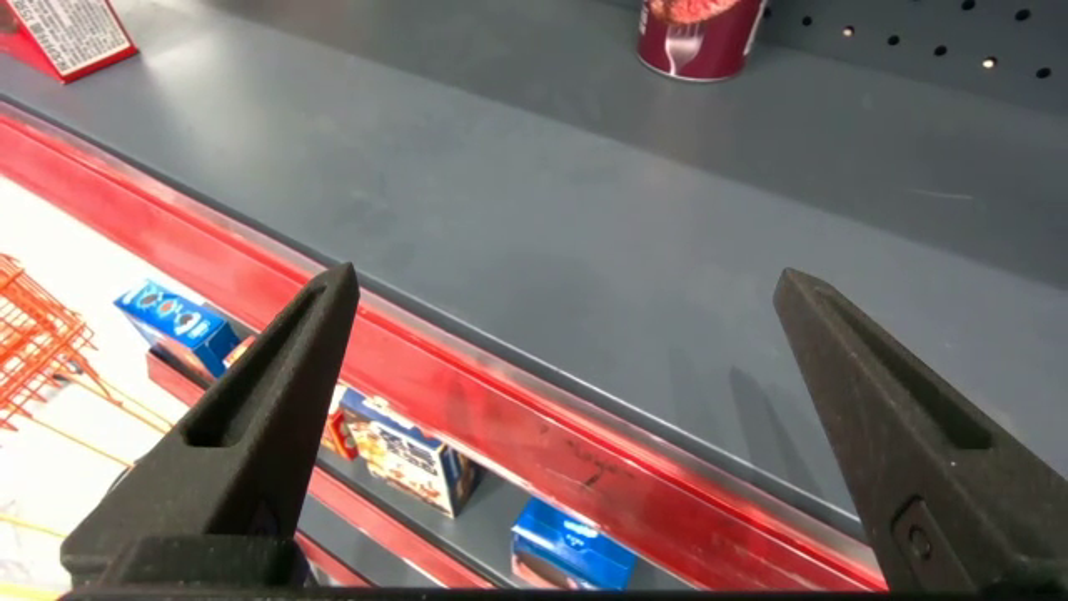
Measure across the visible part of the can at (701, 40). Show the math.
Real size ≈ 6.3 cm
Edge pixels: (639, 40), (751, 40)
Apparent size = 751 - 639 = 112 px
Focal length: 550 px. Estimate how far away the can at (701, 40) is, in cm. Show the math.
Depth = focal length * real size / apparent size = 550 * 6.3 / 112 = 30.9 cm
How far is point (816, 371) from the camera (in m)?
0.107
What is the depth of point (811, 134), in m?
0.280
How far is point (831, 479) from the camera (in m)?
0.154
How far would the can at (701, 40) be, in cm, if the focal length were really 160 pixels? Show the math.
Depth = focal length * real size / apparent size = 160 * 6.3 / 112 = 9.0 cm
